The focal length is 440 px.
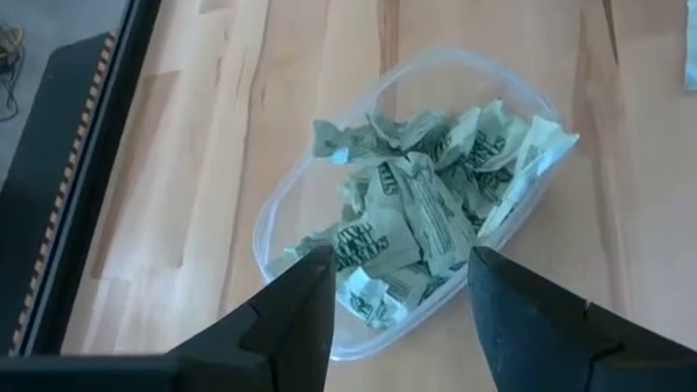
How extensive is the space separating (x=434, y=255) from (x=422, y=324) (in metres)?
0.045

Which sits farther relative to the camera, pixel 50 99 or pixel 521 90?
pixel 50 99

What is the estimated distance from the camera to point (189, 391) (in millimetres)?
36

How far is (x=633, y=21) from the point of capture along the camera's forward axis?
21.7 centimetres

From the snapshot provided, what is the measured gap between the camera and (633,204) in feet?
0.628

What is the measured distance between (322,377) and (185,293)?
0.222m

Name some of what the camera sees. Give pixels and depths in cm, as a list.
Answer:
- tub (316,209): 26.2 cm

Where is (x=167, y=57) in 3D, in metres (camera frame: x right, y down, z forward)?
(-0.152, -0.117, 0.372)

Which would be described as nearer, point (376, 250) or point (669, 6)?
point (376, 250)

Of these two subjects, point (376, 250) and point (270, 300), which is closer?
point (270, 300)

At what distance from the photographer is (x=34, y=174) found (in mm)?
1945

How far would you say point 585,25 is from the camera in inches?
8.94

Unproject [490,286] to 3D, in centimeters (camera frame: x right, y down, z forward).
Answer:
(2.9, 1.9, 9.0)

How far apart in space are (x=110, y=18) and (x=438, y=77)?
2294 millimetres

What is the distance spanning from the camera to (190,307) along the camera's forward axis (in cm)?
27.9

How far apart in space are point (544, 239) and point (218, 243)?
194mm

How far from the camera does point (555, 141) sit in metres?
0.158

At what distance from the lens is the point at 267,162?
0.290m
